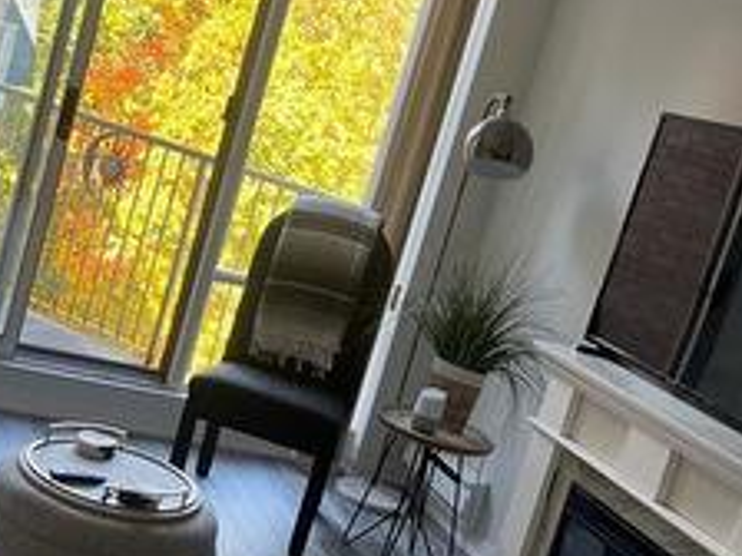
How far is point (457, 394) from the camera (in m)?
4.203
